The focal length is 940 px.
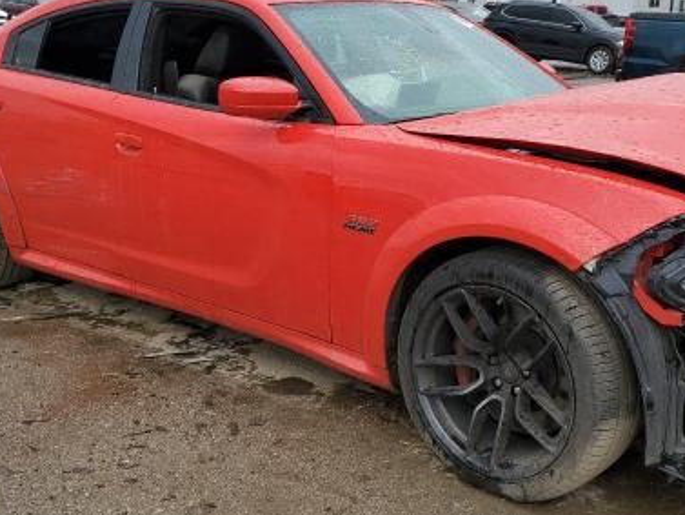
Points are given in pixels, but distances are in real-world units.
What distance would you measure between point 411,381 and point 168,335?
60.5 inches

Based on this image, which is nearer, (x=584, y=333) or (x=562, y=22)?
(x=584, y=333)

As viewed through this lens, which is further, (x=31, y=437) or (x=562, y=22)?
(x=562, y=22)

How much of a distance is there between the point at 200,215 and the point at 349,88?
746 millimetres

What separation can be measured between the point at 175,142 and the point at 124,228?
0.51m

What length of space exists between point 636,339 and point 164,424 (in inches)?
67.3

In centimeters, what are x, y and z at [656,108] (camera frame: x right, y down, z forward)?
(101, -48, 295)

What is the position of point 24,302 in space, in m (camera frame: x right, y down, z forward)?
(-1.54, 0.22, 4.67)

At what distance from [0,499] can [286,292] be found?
3.61 ft

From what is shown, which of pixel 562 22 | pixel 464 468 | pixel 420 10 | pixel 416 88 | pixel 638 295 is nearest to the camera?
pixel 638 295

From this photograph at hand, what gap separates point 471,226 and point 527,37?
19288mm

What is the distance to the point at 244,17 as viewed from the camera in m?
3.54

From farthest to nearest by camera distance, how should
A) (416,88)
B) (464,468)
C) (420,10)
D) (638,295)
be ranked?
1. (420,10)
2. (416,88)
3. (464,468)
4. (638,295)

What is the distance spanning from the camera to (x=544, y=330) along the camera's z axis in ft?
8.61

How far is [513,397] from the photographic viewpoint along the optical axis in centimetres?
277

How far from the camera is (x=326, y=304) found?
3206 millimetres

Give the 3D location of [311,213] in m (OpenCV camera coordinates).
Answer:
(-0.10, -0.15, 3.16)

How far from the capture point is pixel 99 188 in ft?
12.9

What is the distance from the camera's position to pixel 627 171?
8.51ft

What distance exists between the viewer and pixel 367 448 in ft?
10.4

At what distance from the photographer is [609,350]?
250 centimetres

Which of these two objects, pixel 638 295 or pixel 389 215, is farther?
pixel 389 215

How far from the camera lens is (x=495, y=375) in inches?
110
